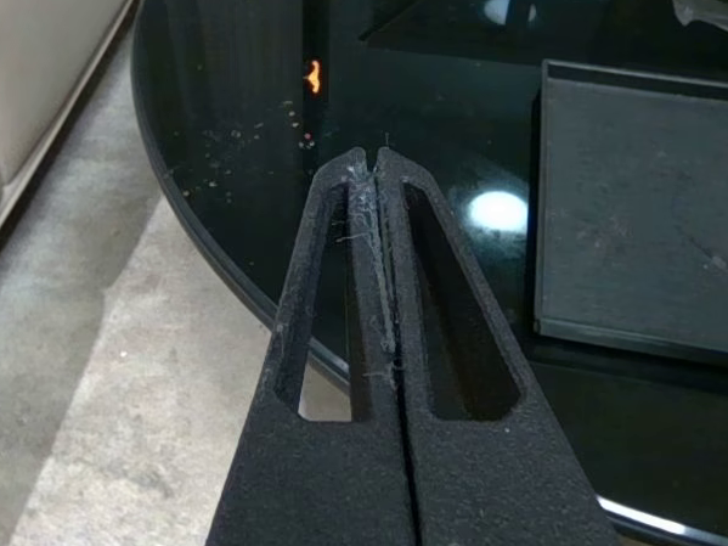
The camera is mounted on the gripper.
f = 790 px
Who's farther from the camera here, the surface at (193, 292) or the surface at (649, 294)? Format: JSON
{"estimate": "surface at (193, 292)"}
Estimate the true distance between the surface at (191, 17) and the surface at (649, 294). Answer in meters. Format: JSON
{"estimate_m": 0.437}
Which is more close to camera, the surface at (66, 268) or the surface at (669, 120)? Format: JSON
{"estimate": "surface at (669, 120)"}
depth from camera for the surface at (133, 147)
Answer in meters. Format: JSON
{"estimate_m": 1.196}
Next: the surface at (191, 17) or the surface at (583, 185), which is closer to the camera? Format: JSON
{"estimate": "surface at (583, 185)"}
